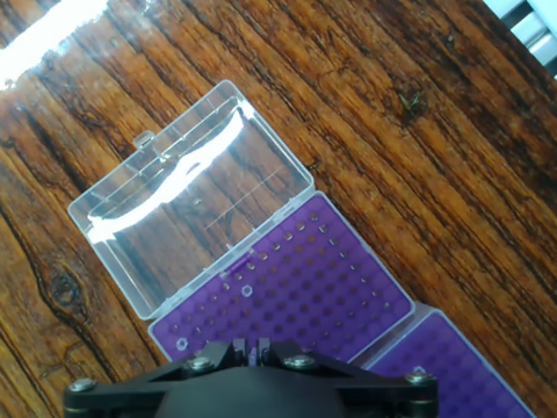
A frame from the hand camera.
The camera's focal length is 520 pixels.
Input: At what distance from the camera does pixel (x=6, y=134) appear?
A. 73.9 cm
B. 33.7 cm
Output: B. 33.7 cm
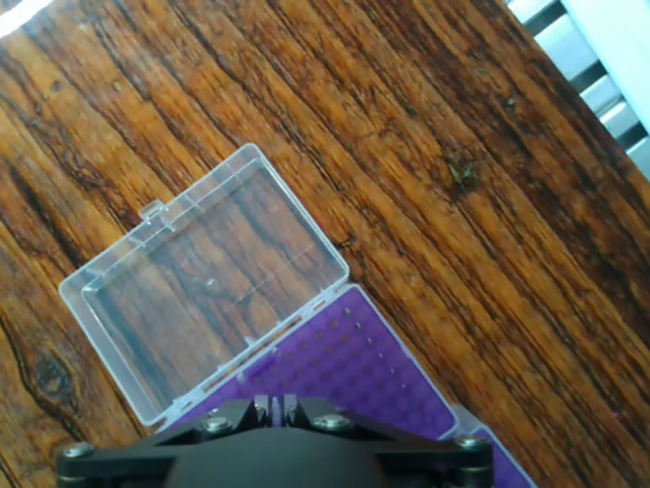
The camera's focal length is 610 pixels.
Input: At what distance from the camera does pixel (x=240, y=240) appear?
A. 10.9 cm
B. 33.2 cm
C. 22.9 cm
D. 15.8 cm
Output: B. 33.2 cm
